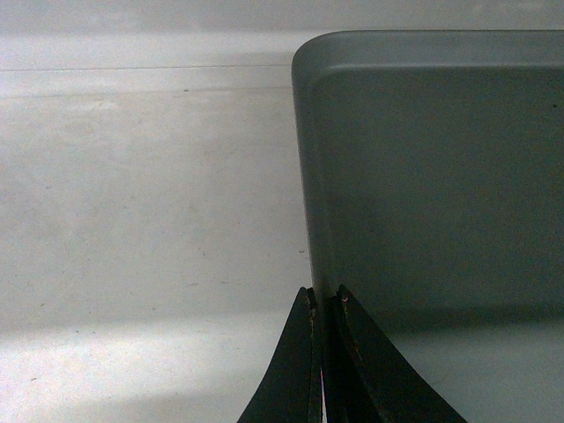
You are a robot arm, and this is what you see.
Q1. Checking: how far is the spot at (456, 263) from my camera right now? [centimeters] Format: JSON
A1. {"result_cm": 11.4}

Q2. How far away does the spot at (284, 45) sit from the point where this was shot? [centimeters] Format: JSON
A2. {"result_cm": 30.0}

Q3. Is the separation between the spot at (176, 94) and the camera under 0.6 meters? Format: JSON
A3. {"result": true}

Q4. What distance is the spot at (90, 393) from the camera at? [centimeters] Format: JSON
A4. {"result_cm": 16.4}

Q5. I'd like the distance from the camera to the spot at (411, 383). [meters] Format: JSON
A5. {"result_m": 0.064}

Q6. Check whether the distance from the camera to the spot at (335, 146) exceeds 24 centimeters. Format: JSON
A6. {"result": false}

